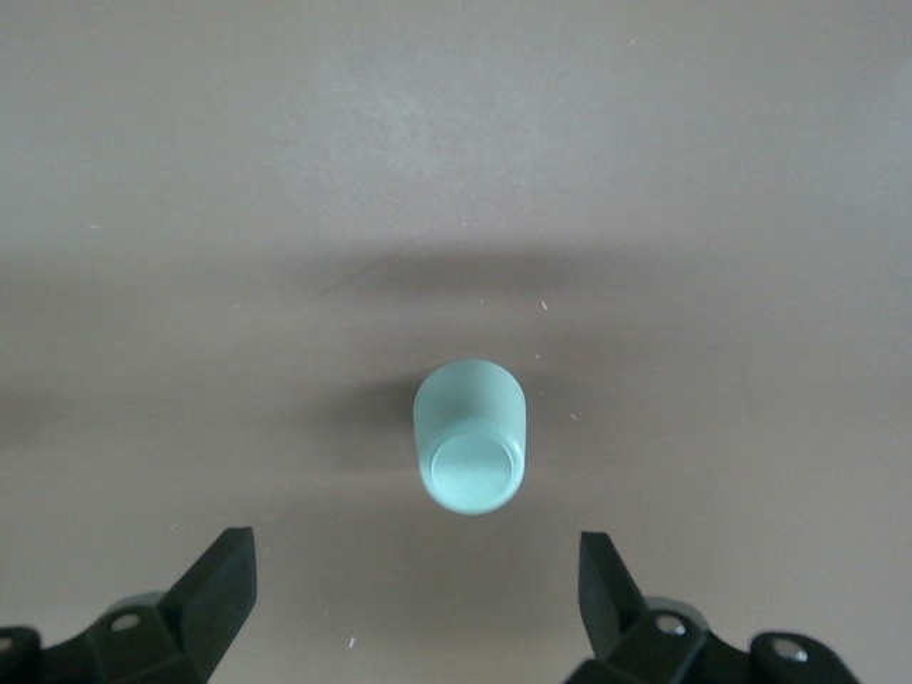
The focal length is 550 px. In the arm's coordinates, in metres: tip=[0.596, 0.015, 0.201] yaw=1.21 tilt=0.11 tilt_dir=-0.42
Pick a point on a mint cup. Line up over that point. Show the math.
Mint cup: at (470, 402)
Going straight down, the gripper lands at: (441, 364)
Error right in the image ≈ 0.018 m
Error up in the image ≈ -0.008 m
Image right, in the arm's axes = (cos(yaw), sin(yaw)) = (cos(1.21), sin(1.21)) = (0.353, 0.936)
Image up, in the arm's axes = (-sin(yaw), cos(yaw)) = (-0.936, 0.353)
Move = error right × image right + error up × image up = 0.018 × (0.353, 0.936) + (-0.008) × (-0.936, 0.353) = (0.014, 0.014) m
Target = tip + move = (0.596, 0.015) + (0.014, 0.014) = (0.610, 0.029) m
Distance to move = √(0.014² + 0.014²) = 0.01980 m
Lined up to begin with (within 0.02 m)? 0.01980 < 0.02, so yes
